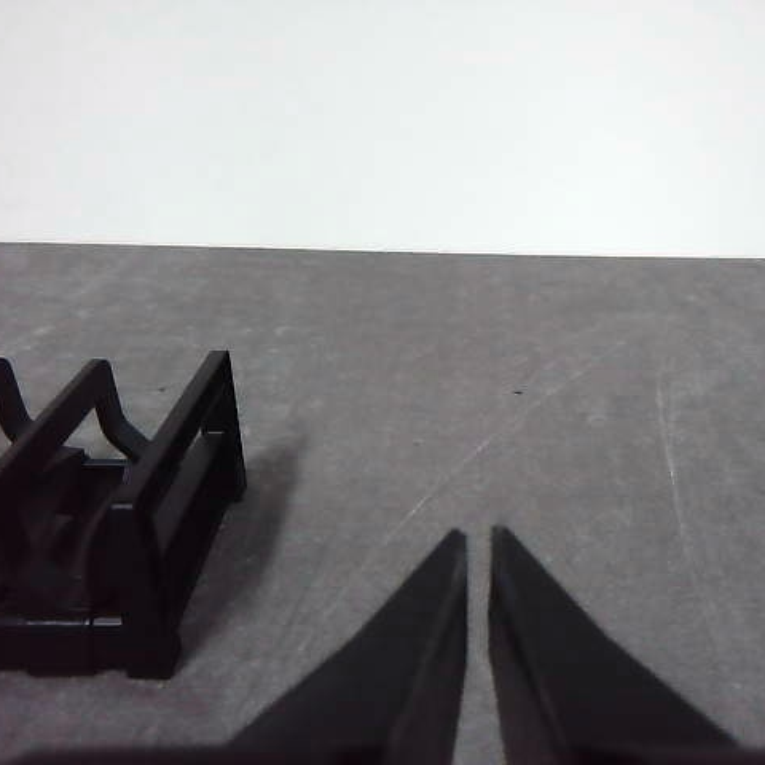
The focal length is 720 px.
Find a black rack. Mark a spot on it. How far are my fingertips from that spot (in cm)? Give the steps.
Where the fingertips would meet: pixel (482, 552), depth ≈ 12.3 cm
Black rack: pixel (78, 550), depth ≈ 29.7 cm
Ahead = object depth - fingertip depth = 29.7 - 12.3 = 17.4 cm
Right of the fingertips ≈ -16.4 cm
Down from the fingertips ≈ 4.0 cm
Distance = sqrt(ahead^2 + right^2 + down^2) = sqrt(17.4^2 + (-16.4)^2 + 4.0^2) = 24.2 cm
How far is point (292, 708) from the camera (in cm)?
7.2
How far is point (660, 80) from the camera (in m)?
0.647
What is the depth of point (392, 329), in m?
0.549
